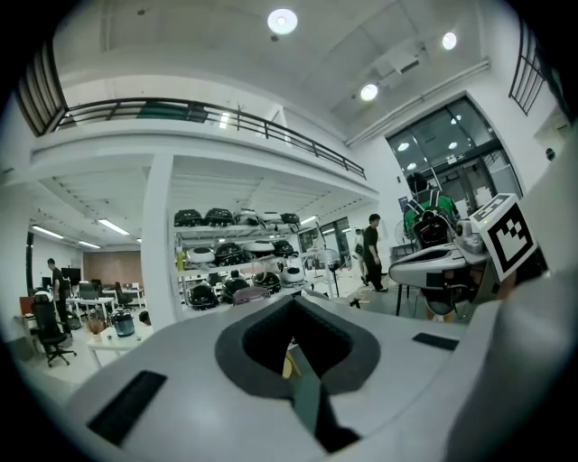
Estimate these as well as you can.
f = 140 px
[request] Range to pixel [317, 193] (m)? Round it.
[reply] 3.60 m
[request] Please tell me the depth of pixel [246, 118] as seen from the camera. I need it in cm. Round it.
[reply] 206 cm
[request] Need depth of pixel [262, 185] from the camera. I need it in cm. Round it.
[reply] 247 cm
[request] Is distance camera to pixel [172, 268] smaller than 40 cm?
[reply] no
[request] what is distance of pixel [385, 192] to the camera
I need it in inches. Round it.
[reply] 158 in
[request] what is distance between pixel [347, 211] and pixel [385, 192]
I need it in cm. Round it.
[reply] 158 cm
